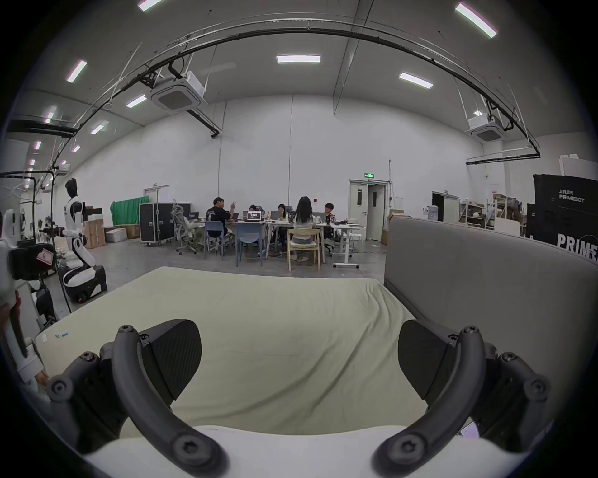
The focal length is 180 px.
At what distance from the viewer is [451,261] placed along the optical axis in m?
0.554

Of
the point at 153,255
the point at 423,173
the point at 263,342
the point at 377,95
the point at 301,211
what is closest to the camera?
the point at 263,342

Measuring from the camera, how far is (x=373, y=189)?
6082 millimetres

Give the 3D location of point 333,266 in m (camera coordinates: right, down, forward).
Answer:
(0.652, 0.516, 3.281)

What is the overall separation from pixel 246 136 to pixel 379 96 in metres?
5.122

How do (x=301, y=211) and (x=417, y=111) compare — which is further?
(x=417, y=111)

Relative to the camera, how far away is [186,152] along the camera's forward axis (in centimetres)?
549.0

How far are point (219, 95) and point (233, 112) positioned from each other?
934 millimetres

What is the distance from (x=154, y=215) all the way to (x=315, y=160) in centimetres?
530.2

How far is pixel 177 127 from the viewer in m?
5.271

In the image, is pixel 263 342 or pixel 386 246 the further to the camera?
pixel 386 246

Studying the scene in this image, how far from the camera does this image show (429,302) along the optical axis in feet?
2.235

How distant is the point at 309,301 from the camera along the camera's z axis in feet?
3.288

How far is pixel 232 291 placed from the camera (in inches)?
42.10

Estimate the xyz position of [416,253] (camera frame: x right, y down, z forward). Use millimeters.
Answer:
(650, 75, 841)

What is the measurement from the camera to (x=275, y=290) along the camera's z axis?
1.122 m

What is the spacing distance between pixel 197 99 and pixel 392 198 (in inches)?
256.20

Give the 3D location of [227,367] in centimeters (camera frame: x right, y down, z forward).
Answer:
(-24.7, 44.3, 47.8)

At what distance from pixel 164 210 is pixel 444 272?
6148 millimetres

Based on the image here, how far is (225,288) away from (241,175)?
5.430 meters

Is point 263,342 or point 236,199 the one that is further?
point 236,199

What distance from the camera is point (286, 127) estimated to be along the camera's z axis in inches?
211.16

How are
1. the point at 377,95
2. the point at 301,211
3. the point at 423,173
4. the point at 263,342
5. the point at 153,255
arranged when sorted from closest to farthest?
the point at 263,342, the point at 301,211, the point at 153,255, the point at 377,95, the point at 423,173
